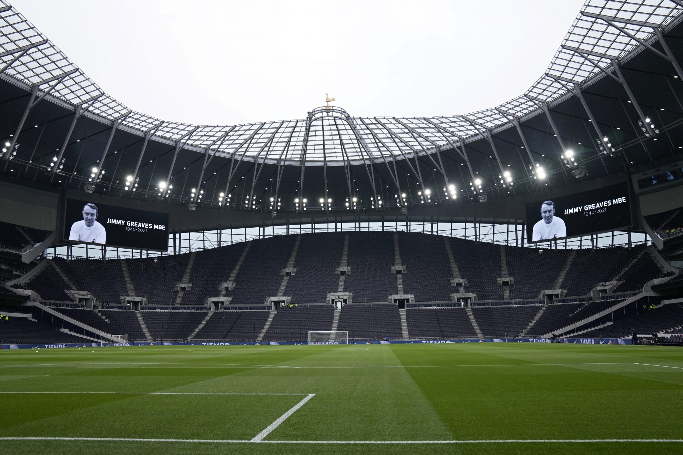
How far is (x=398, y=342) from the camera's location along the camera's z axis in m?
61.5

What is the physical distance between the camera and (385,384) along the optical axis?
11757mm

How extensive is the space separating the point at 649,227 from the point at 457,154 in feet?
83.2

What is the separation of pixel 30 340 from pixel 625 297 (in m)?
65.8

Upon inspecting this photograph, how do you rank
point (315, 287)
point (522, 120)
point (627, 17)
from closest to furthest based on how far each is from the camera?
point (627, 17) → point (522, 120) → point (315, 287)

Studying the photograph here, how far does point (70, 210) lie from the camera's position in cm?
6629

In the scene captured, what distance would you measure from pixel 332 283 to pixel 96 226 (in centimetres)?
3489

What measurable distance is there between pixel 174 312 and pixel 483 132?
50.4 meters

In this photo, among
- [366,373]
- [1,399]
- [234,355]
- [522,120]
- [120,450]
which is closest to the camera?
[120,450]

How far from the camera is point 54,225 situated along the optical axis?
6841 centimetres

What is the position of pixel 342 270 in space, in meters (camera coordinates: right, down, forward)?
(0.14, 6.87, 78.47)

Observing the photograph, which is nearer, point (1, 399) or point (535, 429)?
point (535, 429)

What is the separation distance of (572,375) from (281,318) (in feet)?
191

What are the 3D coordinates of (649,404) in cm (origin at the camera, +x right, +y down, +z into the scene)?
(488, 281, 772)

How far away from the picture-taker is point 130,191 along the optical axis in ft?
225

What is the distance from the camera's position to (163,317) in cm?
7072

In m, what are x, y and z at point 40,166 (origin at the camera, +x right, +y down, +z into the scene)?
(-35.22, -7.09, 57.09)

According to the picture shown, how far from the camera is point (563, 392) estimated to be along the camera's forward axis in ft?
31.0

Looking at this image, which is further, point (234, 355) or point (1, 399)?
point (234, 355)

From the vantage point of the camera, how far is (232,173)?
2736 inches

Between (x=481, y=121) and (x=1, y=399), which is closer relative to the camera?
(x=1, y=399)

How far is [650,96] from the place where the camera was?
46781 millimetres

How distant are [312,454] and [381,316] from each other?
6390cm
